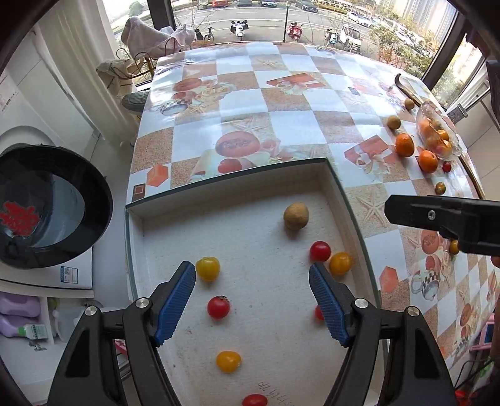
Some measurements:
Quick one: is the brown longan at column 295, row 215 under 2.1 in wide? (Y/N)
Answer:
Y
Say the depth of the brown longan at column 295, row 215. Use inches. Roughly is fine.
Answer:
7 in
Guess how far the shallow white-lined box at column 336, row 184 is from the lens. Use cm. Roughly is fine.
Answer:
17 cm
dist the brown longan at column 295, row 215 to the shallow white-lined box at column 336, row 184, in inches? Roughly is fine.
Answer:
2 in
